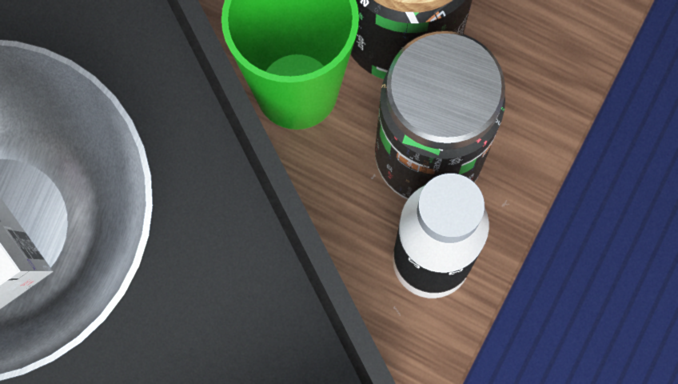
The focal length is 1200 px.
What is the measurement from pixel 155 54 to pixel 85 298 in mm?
150

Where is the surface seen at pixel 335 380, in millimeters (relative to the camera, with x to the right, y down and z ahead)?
(-2, 101, 646)

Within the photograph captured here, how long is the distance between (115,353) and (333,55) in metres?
0.20

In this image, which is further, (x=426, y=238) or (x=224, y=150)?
(x=224, y=150)

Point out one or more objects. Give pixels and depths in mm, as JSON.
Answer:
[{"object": "cup", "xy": [291, 53], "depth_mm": 692}, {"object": "jar", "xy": [438, 110], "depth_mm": 570}]

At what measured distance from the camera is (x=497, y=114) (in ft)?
1.87

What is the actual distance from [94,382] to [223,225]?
0.358 feet

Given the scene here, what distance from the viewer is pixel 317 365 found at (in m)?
0.65

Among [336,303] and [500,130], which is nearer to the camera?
[336,303]

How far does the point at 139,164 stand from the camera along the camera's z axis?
2.066 ft

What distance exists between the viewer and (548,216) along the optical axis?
140.6 centimetres

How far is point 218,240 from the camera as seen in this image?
0.67m

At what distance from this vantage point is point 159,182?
675 millimetres

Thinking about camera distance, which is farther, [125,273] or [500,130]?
[500,130]

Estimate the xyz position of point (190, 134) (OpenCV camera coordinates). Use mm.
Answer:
(-84, -32, 682)

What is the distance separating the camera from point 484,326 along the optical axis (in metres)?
0.66

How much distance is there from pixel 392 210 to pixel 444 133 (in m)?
0.12

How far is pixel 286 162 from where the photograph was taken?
0.68 m
